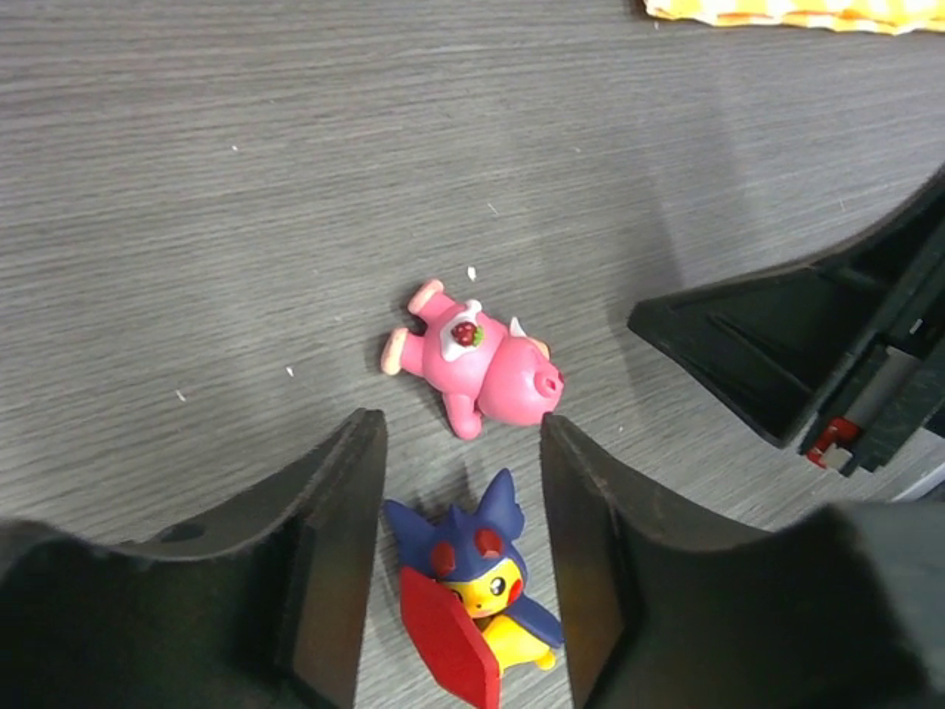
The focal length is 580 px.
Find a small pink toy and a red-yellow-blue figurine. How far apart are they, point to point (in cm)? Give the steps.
Small pink toy: pixel (490, 370), depth ≈ 20.0 cm
Red-yellow-blue figurine: pixel (474, 624), depth ≈ 18.1 cm
Gap across the image ≈ 7.9 cm
Depth gap = 20.0 − 18.1 = 1.9 cm
Distance = √(gap across the image² + depth gap²) = √(7.9² + 1.9²) = 8.1 cm
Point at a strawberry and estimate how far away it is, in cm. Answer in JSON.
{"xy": [467, 333], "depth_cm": 19.1}
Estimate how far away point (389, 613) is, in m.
0.206
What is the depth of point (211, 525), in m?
0.078
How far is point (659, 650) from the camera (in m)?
0.062
